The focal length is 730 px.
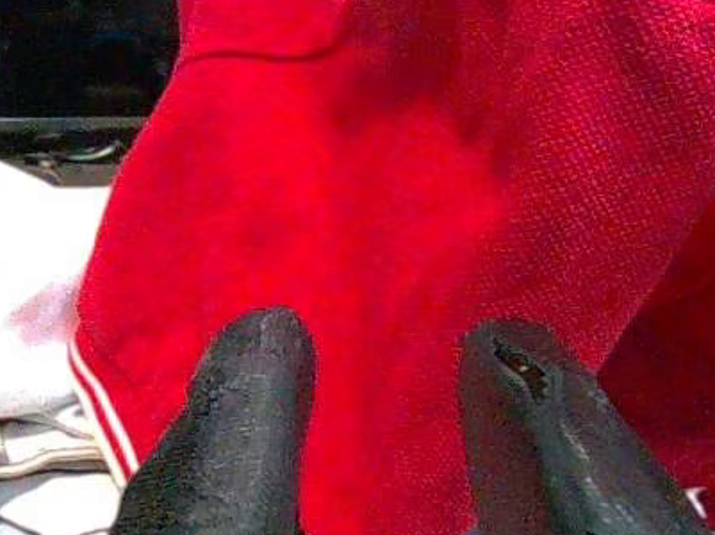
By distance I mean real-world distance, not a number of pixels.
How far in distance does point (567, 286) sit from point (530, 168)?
20 mm

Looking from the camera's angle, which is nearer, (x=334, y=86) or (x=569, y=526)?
(x=569, y=526)

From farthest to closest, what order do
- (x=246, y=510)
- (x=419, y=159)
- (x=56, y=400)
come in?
(x=56, y=400), (x=419, y=159), (x=246, y=510)

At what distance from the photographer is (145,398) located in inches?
7.71

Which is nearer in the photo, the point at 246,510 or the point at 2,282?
the point at 246,510

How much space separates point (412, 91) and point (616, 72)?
58 mm

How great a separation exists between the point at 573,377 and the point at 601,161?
47 mm

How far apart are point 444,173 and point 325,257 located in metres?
0.046

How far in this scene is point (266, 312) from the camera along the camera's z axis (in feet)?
0.302

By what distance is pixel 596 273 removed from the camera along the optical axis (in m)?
0.118

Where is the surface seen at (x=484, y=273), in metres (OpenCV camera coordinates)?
(0.022, 0.001, 0.127)

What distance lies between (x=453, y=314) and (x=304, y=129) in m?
0.079

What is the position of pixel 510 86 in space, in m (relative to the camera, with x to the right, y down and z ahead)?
(0.026, -0.031, 0.126)

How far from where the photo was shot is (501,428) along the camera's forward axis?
78mm

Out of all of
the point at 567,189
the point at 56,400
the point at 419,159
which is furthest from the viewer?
the point at 56,400

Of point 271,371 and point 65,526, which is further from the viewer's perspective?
point 65,526

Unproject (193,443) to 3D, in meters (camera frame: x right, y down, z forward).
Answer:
(-0.015, 0.016, 0.065)

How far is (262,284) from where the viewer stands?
0.623 feet

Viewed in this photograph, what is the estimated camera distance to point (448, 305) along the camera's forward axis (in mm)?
135

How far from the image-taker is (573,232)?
116mm

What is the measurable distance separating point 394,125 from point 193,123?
0.061 metres

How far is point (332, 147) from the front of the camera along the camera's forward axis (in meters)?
0.185

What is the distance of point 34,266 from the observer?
0.223 metres
